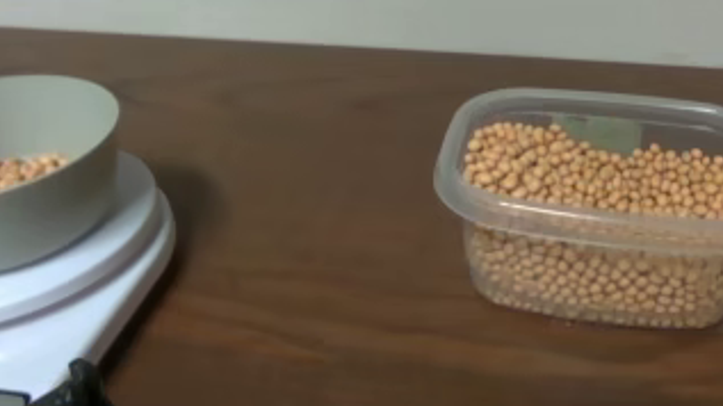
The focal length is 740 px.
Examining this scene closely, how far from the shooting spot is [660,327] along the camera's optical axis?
0.339m

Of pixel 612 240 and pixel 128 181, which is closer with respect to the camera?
pixel 612 240

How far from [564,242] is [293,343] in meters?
0.133

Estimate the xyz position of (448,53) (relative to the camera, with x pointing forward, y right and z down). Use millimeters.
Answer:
(620, 75, -127)

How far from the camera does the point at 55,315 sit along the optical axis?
0.345 m

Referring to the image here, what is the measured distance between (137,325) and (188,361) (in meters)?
0.038

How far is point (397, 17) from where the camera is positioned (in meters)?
0.616

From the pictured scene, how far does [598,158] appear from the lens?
376mm

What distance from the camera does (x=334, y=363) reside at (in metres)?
0.341

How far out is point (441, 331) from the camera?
0.351m

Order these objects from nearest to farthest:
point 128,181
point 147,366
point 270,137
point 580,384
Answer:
point 580,384, point 147,366, point 128,181, point 270,137

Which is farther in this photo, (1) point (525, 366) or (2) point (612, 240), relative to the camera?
(1) point (525, 366)

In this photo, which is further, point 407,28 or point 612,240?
point 407,28

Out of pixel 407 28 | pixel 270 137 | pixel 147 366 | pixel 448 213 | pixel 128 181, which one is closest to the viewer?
pixel 147 366

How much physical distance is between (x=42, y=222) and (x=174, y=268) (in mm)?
83

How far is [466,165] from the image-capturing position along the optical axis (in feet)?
1.147

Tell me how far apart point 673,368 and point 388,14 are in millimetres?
395

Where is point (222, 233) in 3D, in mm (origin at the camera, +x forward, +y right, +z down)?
(428, -75, 16)

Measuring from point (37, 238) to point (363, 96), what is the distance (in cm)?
27.9

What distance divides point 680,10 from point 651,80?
6.2cm

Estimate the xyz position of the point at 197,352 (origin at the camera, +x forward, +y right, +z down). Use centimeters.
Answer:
(35.3, -7.2, 6.7)

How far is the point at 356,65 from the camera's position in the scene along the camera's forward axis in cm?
61.1

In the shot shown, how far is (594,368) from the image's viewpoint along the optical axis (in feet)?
1.063
